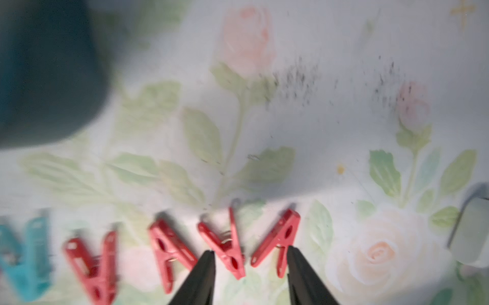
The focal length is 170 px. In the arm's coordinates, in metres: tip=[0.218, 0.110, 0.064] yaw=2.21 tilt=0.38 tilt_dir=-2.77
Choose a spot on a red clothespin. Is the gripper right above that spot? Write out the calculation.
Red clothespin: at (281, 236)
Where the gripper would land: (240, 214)
Gap right in the image ~ 0.035 m
Gap up in the image ~ -0.018 m
Image right, in the arm's axes = (cos(yaw), sin(yaw)) = (cos(2.21), sin(2.21)) = (-0.597, 0.803)
Image up, in the arm's axes = (-sin(yaw), cos(yaw)) = (-0.803, -0.597)
Move = gap right * image right + gap up * image up = 0.035 * (-0.597, 0.803) + (-0.018) * (-0.803, -0.597) = (-0.006, 0.039) m
Goal = tip + move = (0.218, 0.110) + (-0.006, 0.039) = (0.212, 0.149) m
Distance to move = sqrt((-0.006)**2 + 0.039**2) = 0.039 m
Lined up (within 0.02 m)? 0.039 >= 0.02, so no
